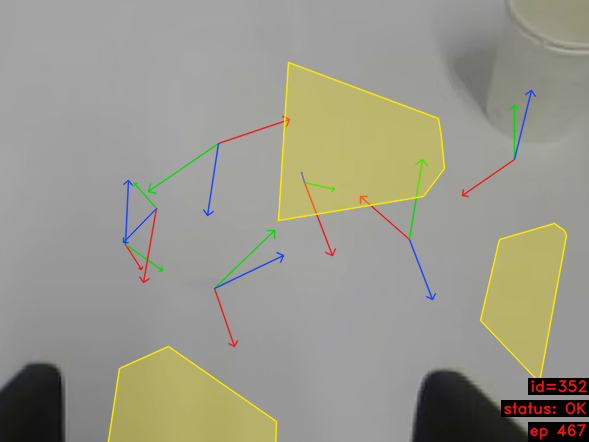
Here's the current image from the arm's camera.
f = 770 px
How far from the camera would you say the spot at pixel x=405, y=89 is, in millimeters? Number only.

506

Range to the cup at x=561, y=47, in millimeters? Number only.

413

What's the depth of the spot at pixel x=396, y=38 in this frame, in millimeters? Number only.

539

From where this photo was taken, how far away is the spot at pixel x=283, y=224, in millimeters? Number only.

436

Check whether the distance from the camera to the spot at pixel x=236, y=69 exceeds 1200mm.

no

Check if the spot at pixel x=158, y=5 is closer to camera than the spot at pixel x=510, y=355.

no

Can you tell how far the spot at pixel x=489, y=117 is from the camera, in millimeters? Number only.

494

